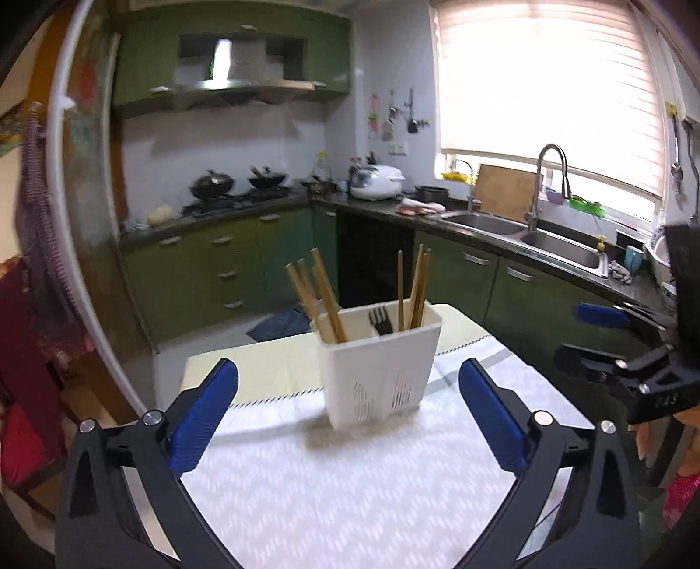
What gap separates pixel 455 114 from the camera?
1.312 m

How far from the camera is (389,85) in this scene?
1529 millimetres

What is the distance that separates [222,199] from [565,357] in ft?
6.145

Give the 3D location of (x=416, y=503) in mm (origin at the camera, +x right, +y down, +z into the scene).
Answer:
(77, 244, 224)

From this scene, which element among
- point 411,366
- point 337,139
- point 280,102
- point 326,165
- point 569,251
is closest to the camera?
point 411,366

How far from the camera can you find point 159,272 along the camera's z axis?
1.287 meters

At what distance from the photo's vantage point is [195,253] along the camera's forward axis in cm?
139.4

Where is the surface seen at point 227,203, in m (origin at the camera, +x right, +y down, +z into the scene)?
(-0.780, -0.540, 1.564)

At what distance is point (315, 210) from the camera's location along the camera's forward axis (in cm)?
172.6

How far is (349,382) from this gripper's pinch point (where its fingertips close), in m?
0.166

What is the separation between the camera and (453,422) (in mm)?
326

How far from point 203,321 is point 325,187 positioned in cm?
132.5

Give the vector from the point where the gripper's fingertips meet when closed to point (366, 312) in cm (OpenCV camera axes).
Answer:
(2.3, -0.5, 18.7)

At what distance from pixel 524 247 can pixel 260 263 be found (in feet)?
4.879

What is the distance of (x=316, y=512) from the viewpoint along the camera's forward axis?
0.219m

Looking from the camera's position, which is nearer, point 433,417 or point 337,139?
point 433,417

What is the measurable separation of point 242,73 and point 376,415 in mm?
2037

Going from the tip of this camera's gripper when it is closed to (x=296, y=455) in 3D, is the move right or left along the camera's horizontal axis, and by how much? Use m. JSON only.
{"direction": "left", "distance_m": 0.065}

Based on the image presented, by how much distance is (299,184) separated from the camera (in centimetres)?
210.5

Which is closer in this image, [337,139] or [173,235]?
[173,235]

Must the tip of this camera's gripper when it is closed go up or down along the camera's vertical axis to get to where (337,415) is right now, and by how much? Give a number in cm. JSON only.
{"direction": "down", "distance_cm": 12.5}

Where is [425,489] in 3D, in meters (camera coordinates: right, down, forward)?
(0.091, 0.237, 0.239)

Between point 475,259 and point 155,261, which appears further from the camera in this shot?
point 155,261

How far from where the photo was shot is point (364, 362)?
0.892ft

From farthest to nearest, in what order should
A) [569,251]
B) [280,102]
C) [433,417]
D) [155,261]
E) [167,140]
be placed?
[280,102] > [167,140] > [155,261] > [569,251] > [433,417]

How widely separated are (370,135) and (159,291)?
6.051ft

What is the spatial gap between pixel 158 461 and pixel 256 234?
1.674 metres
